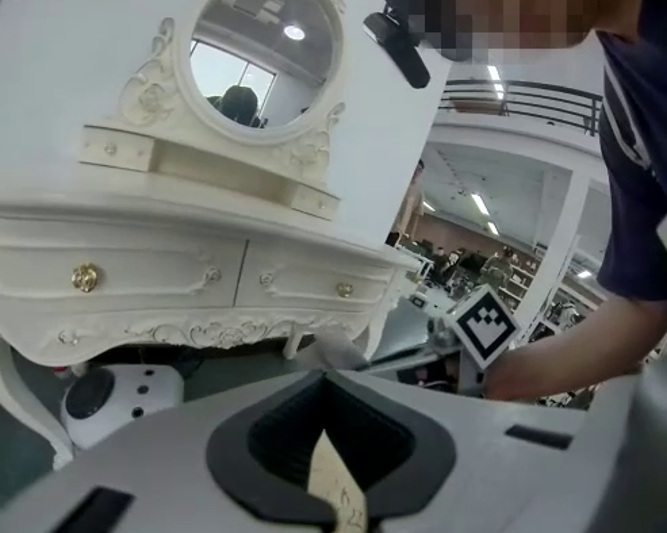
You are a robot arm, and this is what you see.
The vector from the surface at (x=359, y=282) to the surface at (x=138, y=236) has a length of 37.2 centimetres.
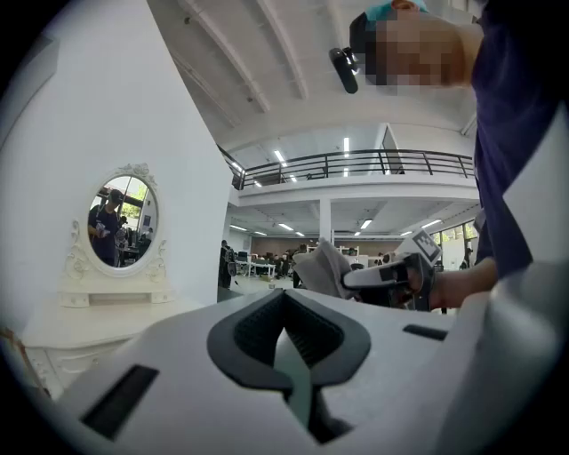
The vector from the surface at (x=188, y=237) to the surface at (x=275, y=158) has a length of 442.4 centimetres.
